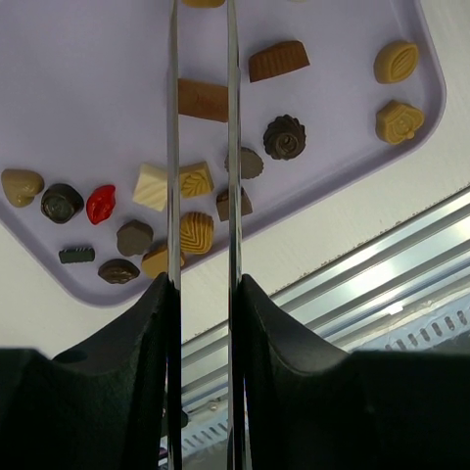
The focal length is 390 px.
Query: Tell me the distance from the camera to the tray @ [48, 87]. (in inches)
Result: 9.8
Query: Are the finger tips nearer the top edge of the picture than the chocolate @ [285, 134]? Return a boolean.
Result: False
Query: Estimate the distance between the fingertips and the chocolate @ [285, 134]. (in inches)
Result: 5.4
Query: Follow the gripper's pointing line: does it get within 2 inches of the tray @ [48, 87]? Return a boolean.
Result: False
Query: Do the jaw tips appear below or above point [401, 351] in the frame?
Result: Above
